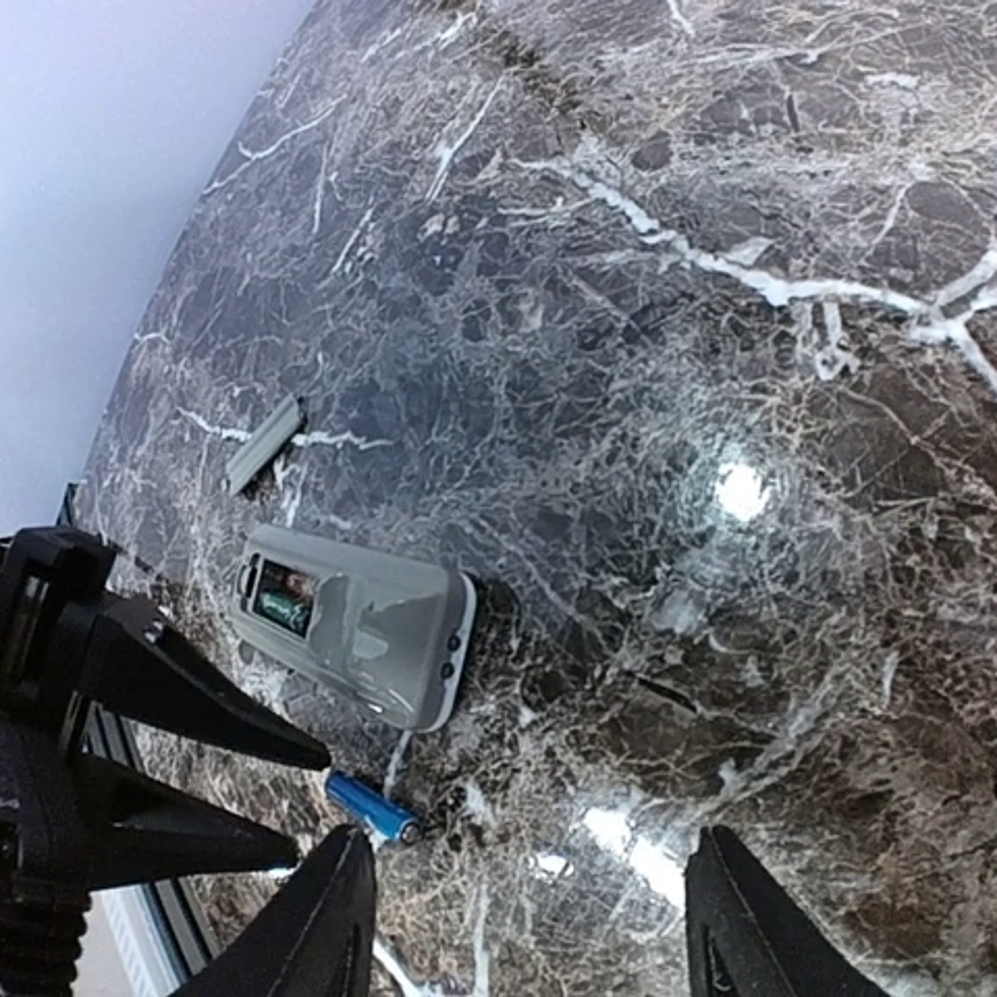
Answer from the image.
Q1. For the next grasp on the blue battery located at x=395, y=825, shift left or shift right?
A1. The answer is left.

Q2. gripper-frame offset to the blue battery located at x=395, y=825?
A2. You'd move 1.6 inches to the left, 3.3 inches down and 2.8 inches forward.

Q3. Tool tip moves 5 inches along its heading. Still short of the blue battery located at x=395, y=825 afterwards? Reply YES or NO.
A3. NO.

